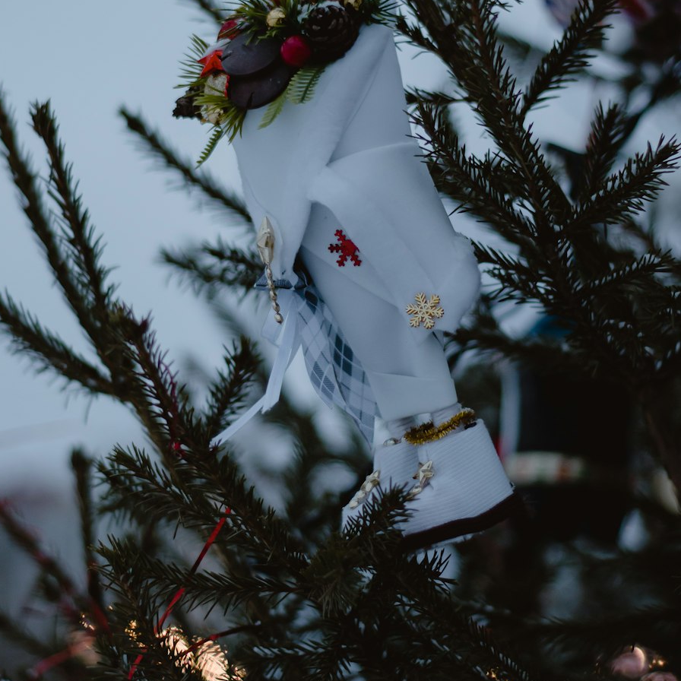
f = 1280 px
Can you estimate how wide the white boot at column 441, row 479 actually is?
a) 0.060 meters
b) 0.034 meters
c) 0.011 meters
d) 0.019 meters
a
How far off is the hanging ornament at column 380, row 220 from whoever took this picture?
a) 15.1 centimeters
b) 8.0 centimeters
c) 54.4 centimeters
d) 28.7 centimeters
c
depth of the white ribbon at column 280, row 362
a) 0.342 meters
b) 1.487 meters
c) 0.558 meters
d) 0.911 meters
c
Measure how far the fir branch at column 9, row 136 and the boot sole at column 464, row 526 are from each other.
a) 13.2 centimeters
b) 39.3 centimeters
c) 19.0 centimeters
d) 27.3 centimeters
d
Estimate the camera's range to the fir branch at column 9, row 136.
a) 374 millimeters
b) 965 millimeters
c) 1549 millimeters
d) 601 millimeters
d
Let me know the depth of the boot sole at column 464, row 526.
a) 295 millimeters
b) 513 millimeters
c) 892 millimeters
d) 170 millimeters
b
